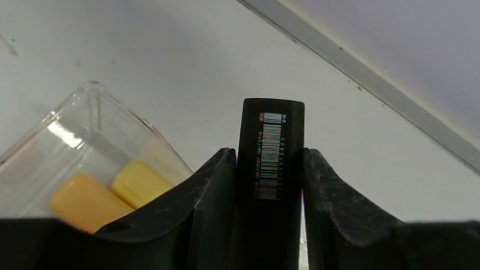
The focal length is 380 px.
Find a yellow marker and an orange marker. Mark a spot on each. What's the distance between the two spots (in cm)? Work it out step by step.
Yellow marker: pixel (141, 182), depth ≈ 21.7 cm
Orange marker: pixel (84, 202), depth ≈ 19.8 cm
Gap across the image ≈ 2.5 cm
Depth gap = 21.7 - 19.8 = 1.9 cm
Straight-line distance = sqrt(gap across the image^2 + depth gap^2) = sqrt(2.5^2 + 1.9^2) = 3.1 cm
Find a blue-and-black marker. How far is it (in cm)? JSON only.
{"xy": [268, 206], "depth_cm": 13.2}
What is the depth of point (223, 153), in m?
0.135
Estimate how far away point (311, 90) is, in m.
0.305
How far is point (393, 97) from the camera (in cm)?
34.2
